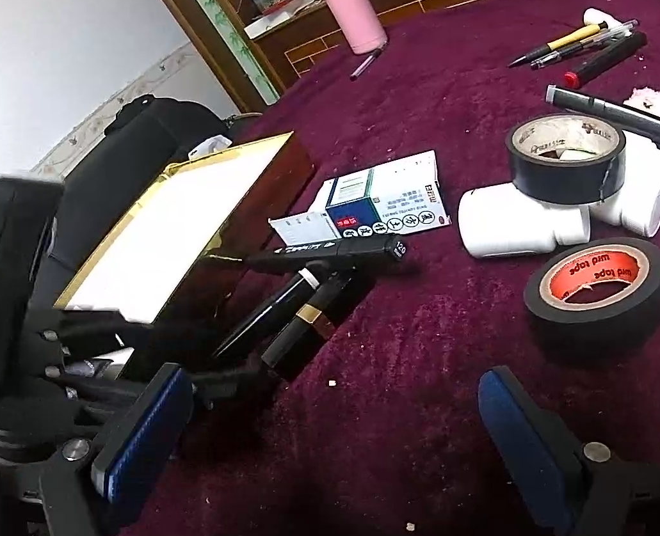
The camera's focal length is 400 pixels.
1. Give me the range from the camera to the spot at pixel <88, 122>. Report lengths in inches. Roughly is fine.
~51 in
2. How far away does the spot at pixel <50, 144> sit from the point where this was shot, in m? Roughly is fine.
~1.17 m
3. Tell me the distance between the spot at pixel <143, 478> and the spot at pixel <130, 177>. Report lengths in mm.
~1375 mm
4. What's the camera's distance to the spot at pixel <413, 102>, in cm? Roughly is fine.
~37 cm
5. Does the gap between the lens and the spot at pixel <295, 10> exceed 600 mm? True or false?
true
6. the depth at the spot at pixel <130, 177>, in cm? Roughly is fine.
~123 cm
